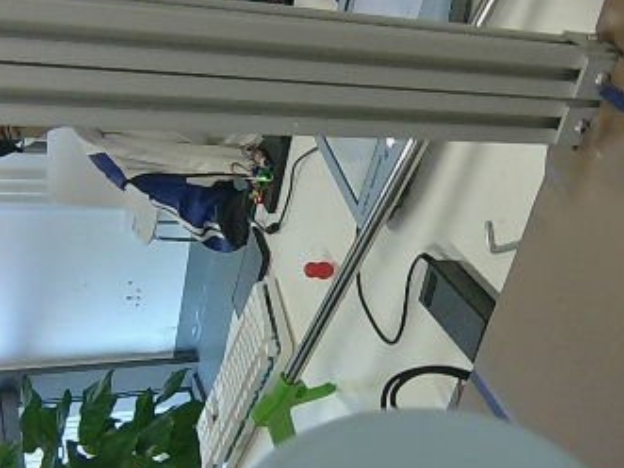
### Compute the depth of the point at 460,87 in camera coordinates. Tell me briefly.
From the lens, the point at 460,87 is about 0.48m away.

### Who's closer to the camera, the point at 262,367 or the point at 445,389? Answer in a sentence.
Weighing the point at 262,367 against the point at 445,389 for camera distance, the nearer is the point at 445,389.

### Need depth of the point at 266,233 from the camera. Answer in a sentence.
The point at 266,233 has a depth from the camera of 1.28m.

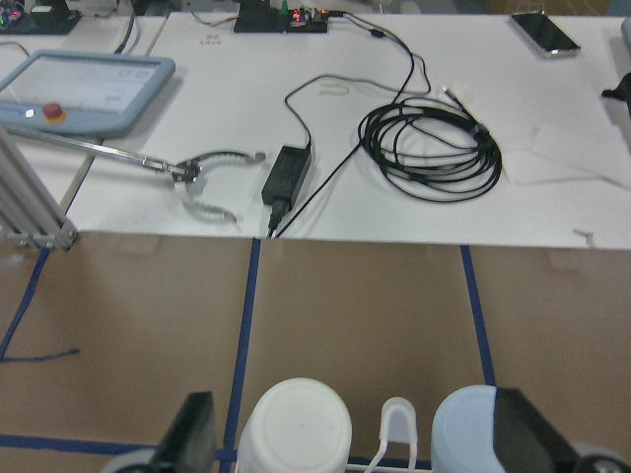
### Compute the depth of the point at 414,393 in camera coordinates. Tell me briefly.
From the lens, the point at 414,393 is about 0.42m away.

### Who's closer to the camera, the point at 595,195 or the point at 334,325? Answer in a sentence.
Weighing the point at 595,195 against the point at 334,325 for camera distance, the nearer is the point at 334,325.

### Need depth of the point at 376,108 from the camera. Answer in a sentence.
The point at 376,108 has a depth from the camera of 0.80m.

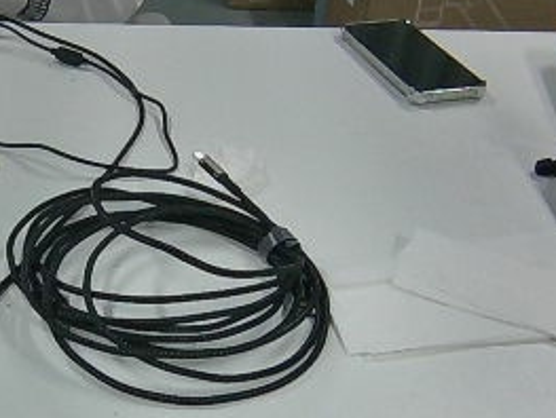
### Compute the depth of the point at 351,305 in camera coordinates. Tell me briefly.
From the lens, the point at 351,305 is about 0.69m away.

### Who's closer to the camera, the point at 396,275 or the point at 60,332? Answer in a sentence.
Weighing the point at 396,275 against the point at 60,332 for camera distance, the nearer is the point at 60,332.

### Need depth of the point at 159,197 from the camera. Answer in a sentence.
The point at 159,197 has a depth from the camera of 0.75m.

